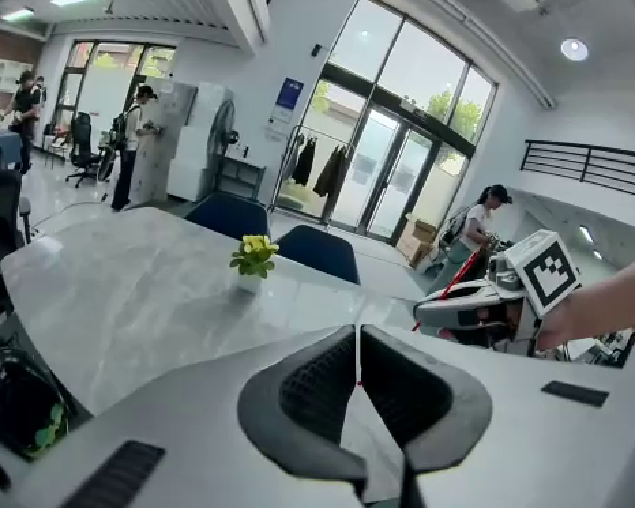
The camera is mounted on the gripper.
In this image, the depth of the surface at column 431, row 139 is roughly 369 cm.
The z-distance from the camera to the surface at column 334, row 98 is 326 cm.
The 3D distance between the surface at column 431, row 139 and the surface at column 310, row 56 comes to 309 cm.
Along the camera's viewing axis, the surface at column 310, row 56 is 267 cm out.
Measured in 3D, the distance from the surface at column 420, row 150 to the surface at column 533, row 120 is 395 cm.
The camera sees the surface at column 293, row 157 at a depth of 338 cm.
